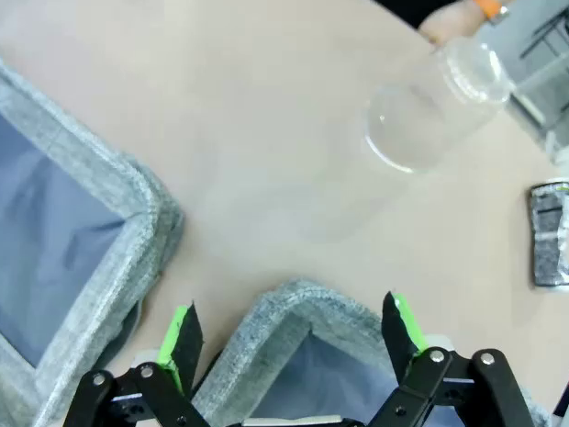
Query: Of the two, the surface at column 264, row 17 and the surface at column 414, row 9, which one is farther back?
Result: the surface at column 414, row 9
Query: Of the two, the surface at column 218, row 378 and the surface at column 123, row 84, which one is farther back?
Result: the surface at column 123, row 84
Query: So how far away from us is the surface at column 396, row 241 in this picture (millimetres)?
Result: 266mm
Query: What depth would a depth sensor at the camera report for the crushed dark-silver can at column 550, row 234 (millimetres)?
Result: 266mm
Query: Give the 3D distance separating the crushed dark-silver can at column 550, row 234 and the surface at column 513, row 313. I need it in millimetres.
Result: 89mm
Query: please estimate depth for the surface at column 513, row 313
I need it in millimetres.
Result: 274mm
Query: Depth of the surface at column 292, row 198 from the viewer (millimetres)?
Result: 258mm
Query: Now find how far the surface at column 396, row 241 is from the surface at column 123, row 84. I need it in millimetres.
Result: 268mm
